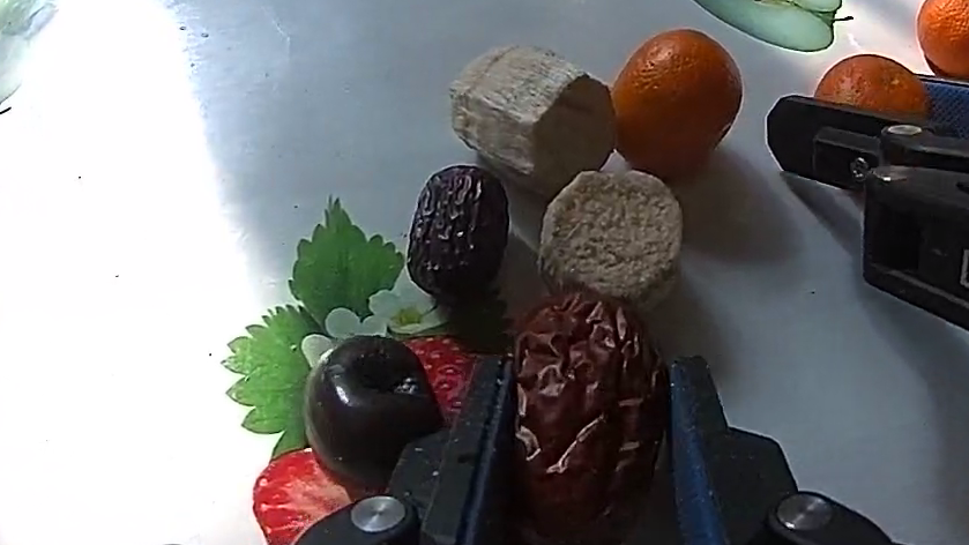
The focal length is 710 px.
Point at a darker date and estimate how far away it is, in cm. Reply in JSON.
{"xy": [459, 228], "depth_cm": 13.1}
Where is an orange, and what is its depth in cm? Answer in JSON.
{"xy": [676, 101], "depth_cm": 14.9}
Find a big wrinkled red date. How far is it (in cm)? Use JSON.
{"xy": [588, 420], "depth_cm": 10.3}
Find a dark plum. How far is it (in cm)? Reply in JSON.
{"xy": [369, 420], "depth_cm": 10.3}
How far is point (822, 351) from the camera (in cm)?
14.4
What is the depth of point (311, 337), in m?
0.129
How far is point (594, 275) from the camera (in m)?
0.126
